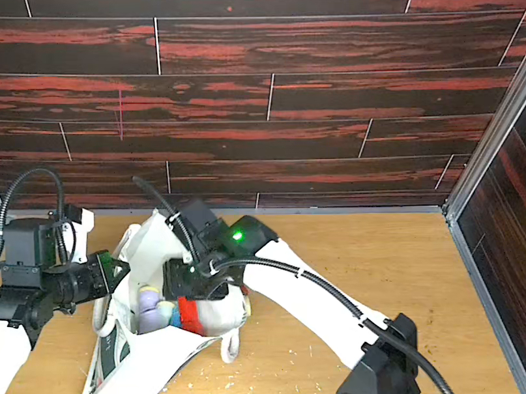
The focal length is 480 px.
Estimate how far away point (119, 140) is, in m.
1.06
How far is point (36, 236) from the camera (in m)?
0.60
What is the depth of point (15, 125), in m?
1.04
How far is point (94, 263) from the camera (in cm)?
68.6
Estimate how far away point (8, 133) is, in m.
1.06
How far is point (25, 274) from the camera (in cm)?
59.5
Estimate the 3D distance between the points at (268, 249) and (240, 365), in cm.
40.3
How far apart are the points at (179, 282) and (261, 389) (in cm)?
30.7
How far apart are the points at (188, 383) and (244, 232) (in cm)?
42.3
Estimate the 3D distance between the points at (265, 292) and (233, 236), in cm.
8.5
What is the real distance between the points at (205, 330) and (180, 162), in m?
0.41
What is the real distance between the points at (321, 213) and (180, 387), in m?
0.58
